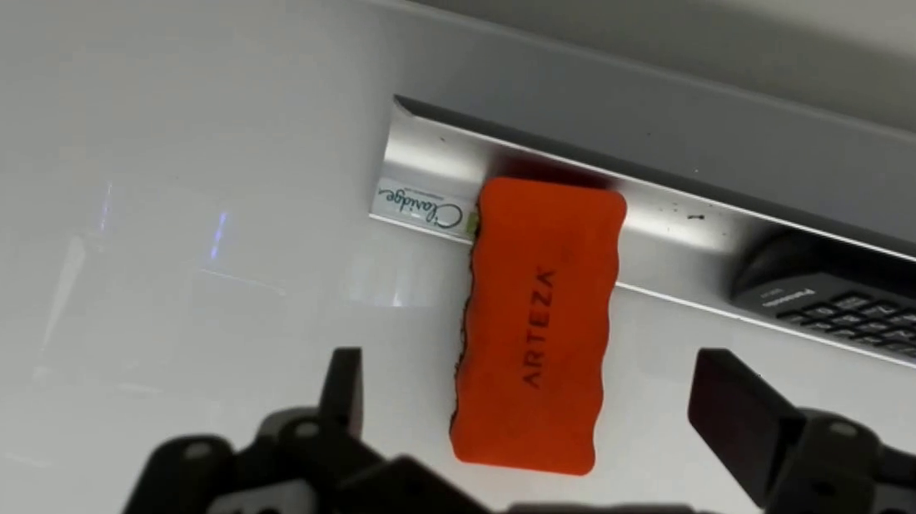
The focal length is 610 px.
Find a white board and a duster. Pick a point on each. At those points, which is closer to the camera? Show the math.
White board: at (148, 432), depth ≈ 29.3 cm
Duster: at (540, 324), depth ≈ 23.5 cm
Compare the depths: 23.5 < 29.3
Closer to the camera: duster
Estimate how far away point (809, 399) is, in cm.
28.9
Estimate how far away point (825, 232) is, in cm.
21.4
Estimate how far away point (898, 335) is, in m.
0.24
